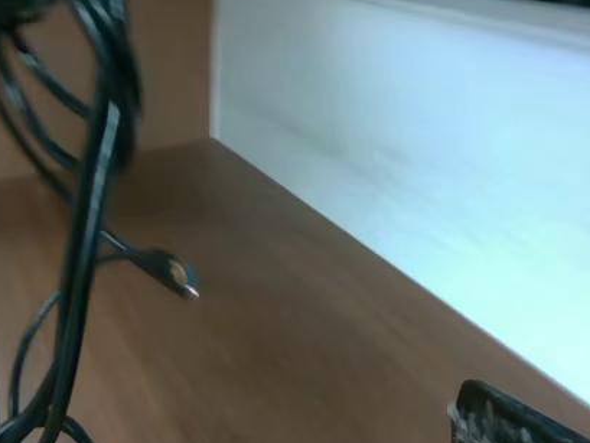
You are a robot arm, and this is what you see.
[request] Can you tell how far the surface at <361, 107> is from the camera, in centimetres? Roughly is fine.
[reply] 76 cm
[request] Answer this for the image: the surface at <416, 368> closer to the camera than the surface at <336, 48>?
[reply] Yes
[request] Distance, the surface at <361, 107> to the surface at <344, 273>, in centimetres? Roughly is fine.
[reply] 26 cm
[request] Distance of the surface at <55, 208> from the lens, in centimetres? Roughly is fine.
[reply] 80 cm
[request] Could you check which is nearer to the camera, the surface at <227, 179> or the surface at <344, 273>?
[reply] The surface at <344, 273>
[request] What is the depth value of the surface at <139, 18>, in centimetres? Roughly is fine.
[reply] 90 cm
